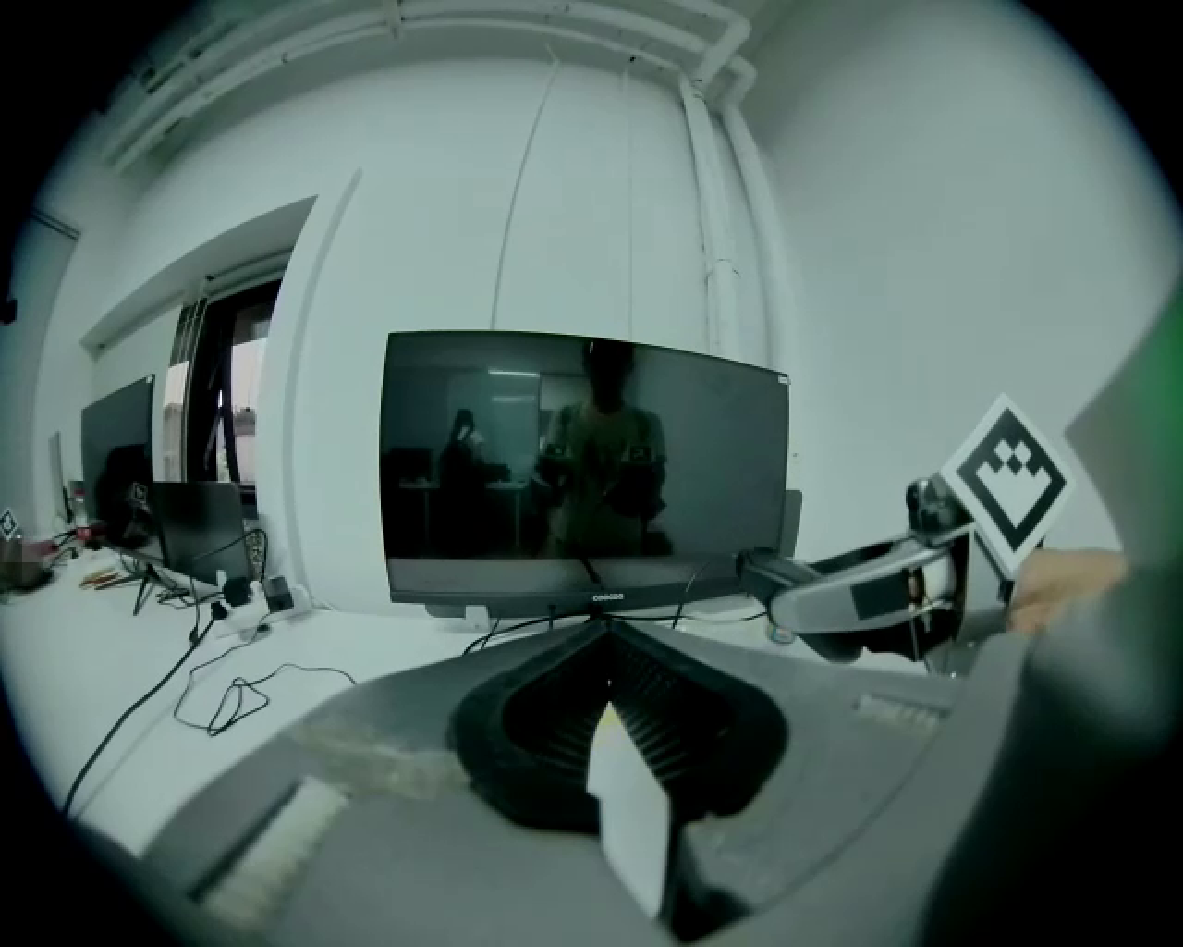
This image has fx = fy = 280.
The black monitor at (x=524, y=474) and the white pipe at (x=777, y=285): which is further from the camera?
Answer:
white pipe
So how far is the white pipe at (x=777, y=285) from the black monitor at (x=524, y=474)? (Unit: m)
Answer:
0.811
